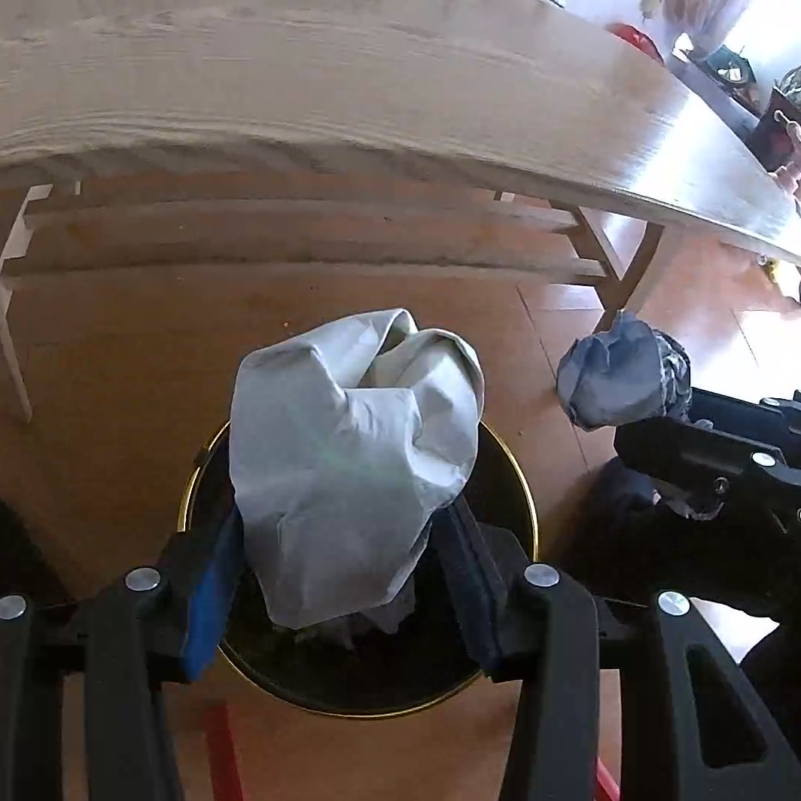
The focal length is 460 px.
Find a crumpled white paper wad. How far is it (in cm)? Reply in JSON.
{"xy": [353, 458], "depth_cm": 8.3}
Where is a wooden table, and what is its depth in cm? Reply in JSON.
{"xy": [259, 83], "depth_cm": 18.6}
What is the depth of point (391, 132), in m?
0.179
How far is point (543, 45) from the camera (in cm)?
32.3
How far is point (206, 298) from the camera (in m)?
0.652
